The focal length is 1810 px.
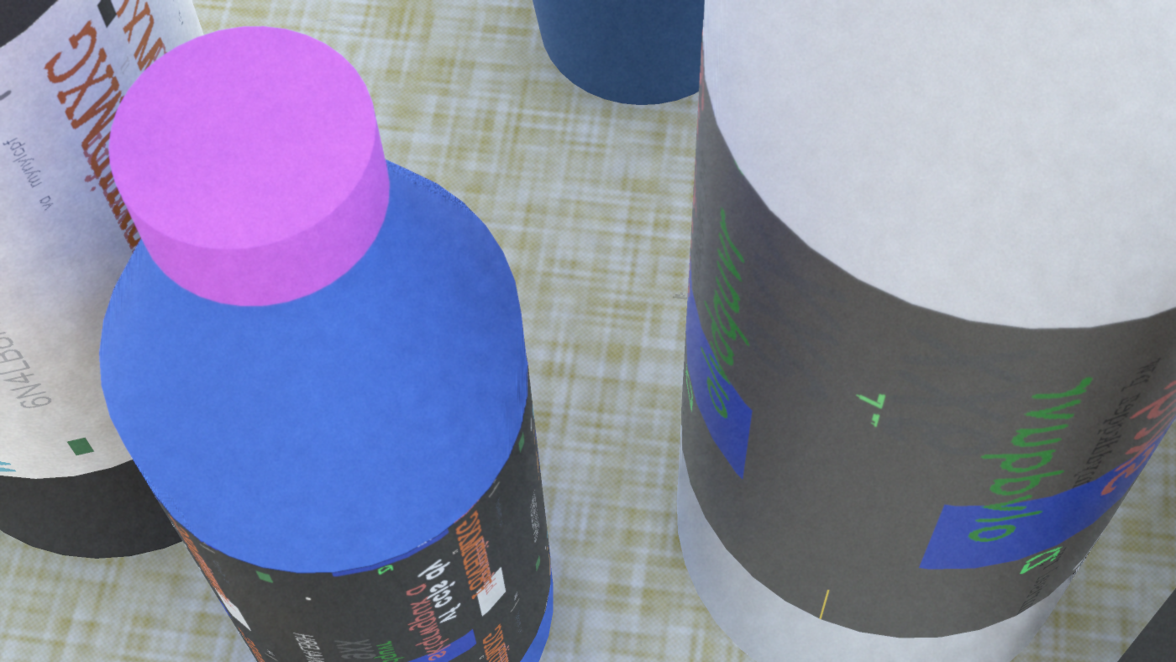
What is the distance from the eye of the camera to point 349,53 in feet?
1.325

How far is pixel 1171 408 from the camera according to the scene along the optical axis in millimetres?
240

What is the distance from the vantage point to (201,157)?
20.2cm

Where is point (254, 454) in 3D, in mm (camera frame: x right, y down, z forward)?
(-42, 15, 226)

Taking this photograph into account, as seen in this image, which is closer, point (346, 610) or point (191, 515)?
point (191, 515)

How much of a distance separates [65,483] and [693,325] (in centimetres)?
12.1

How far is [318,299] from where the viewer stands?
21.3 centimetres

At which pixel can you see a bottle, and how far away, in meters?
(322, 366), 0.218 meters

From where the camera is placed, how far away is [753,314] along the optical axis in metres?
0.231

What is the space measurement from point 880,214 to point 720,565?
0.136 m

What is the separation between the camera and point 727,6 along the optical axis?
19.3 centimetres

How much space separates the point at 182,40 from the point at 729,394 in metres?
0.094

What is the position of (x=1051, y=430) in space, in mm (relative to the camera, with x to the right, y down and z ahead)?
(58, 12, 225)

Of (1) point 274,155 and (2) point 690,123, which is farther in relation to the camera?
(2) point 690,123

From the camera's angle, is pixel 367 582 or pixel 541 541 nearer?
pixel 367 582

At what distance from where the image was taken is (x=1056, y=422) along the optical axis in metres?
0.223

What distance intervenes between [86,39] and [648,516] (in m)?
0.159

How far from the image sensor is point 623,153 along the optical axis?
39.0cm
